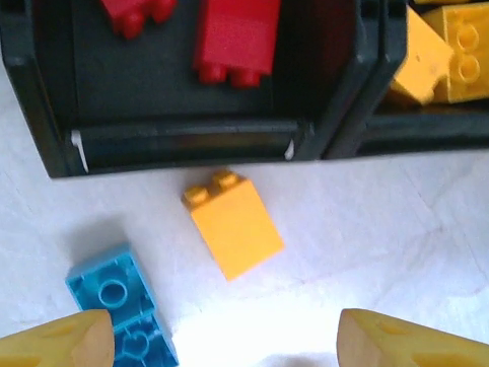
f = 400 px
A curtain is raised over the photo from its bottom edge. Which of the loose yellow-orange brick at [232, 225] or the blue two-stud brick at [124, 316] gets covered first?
the blue two-stud brick
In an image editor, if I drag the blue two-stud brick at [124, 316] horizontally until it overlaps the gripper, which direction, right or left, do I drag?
right
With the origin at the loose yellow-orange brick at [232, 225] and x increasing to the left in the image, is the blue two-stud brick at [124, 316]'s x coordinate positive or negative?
positive
